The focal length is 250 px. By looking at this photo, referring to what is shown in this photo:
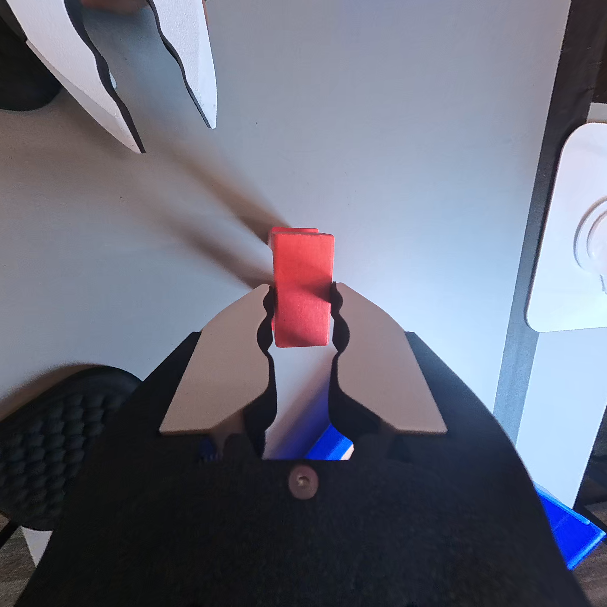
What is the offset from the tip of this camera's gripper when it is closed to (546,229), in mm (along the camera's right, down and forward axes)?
(268, -74, 137)

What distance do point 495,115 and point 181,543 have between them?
36.5 cm

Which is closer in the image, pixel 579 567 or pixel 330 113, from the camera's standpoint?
pixel 330 113

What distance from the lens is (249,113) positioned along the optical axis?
21.5cm

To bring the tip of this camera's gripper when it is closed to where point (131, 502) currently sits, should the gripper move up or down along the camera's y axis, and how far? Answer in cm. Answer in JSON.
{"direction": "down", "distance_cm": 4.7}

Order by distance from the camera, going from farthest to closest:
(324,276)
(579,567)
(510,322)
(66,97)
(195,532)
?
(579,567) > (510,322) > (66,97) > (324,276) > (195,532)

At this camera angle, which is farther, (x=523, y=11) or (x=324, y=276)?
(x=523, y=11)

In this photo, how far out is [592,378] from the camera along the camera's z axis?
355 millimetres

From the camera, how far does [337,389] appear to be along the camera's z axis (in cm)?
7.2

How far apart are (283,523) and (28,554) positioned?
79.65 inches

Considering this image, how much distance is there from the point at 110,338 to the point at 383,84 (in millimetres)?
341

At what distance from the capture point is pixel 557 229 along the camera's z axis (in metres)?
0.284

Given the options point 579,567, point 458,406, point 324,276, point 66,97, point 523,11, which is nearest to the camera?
point 458,406

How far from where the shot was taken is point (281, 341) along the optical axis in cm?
13.9

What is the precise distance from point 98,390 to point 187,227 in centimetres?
16.9

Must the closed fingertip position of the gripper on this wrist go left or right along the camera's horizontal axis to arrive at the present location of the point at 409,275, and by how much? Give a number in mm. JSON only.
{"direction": "right", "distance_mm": 114}

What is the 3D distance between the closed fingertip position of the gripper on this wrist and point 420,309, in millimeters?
195

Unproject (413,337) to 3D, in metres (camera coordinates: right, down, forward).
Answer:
(0.040, 0.012, 0.091)

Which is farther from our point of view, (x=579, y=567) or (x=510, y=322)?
(x=579, y=567)

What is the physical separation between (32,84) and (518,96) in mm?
405

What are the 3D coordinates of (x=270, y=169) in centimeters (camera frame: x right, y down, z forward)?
(-3.0, -12.0, 22.8)

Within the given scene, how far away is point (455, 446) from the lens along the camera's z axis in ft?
0.193

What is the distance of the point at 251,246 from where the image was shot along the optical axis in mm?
241

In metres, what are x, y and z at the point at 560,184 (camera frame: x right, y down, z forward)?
(0.273, -0.127, 0.271)

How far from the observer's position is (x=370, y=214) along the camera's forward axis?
0.826ft

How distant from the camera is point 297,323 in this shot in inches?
5.37

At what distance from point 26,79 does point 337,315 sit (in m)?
0.269
